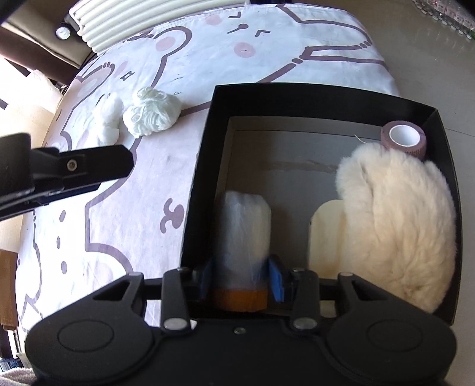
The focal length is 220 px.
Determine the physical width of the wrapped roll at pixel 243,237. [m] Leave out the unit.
0.035
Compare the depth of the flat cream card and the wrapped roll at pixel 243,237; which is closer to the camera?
wrapped roll
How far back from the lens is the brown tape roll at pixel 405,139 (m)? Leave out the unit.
0.142
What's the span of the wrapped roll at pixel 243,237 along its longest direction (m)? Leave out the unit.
0.076
